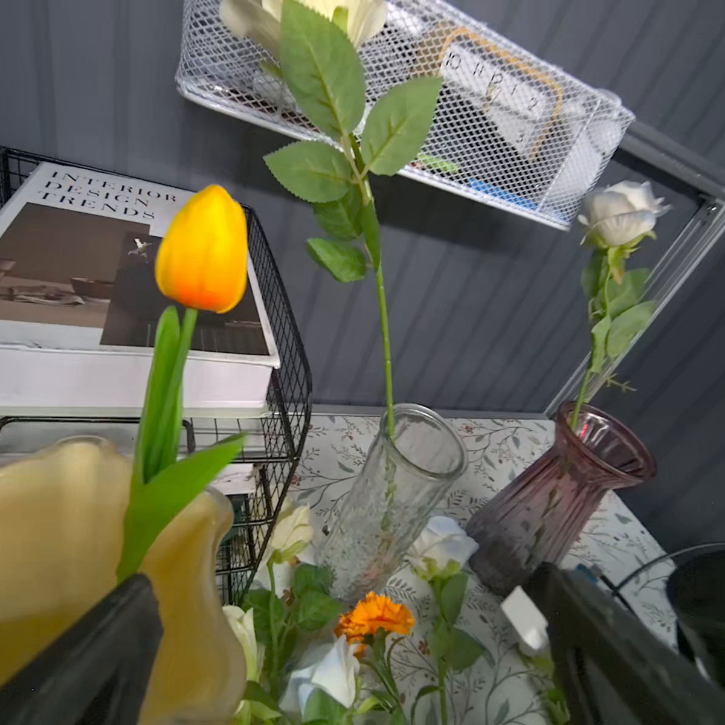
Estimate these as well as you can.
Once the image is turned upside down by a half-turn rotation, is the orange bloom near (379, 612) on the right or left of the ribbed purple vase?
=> right
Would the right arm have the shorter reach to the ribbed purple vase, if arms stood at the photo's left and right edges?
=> yes
